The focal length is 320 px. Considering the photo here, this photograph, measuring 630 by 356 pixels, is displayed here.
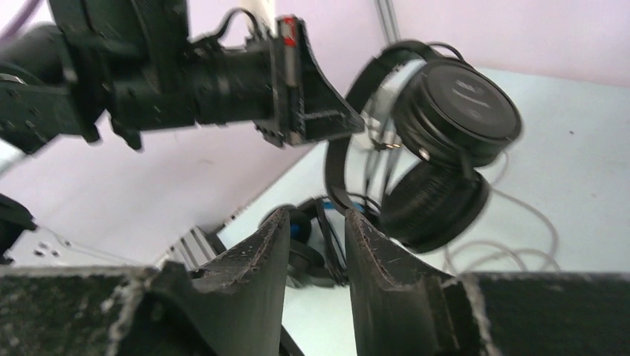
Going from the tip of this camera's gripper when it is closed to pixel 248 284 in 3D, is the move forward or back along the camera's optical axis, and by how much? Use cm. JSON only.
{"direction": "back", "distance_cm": 7.9}

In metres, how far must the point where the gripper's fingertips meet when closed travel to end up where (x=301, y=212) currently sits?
0.42

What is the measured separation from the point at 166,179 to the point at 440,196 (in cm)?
64.8

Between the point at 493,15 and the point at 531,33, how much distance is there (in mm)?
82

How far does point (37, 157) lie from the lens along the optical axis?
545 mm

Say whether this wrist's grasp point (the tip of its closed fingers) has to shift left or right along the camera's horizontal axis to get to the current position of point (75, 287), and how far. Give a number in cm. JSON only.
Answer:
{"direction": "left", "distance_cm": 2.5}

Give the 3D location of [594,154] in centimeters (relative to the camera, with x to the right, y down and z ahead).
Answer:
(43.6, -3.7, 49.7)

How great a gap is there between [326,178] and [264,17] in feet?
0.47

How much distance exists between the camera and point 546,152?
532 mm

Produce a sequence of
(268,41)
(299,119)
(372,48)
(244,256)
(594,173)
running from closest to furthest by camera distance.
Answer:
(244,256) → (268,41) → (299,119) → (594,173) → (372,48)

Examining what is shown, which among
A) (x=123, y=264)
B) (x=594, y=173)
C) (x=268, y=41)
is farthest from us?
(x=123, y=264)

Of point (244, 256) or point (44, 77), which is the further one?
point (44, 77)

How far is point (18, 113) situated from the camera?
200mm

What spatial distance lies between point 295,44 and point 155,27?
94 millimetres

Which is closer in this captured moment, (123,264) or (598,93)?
(598,93)

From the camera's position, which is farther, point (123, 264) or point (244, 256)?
point (123, 264)

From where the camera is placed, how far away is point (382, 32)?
0.88m

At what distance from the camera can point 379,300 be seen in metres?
0.07

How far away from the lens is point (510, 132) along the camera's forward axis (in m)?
0.17

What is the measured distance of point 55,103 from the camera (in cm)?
19.6

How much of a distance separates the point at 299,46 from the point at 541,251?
42.7 cm

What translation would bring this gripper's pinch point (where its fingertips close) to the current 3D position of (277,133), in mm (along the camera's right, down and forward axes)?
(-31, -53, 102)

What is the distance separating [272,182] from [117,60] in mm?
661

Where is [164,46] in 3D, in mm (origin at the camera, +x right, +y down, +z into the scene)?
(-95, -82, 196)

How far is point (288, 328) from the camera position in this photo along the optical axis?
50.8 centimetres

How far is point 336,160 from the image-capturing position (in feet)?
1.02

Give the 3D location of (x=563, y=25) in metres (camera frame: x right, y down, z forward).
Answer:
(0.442, -0.275, 0.568)
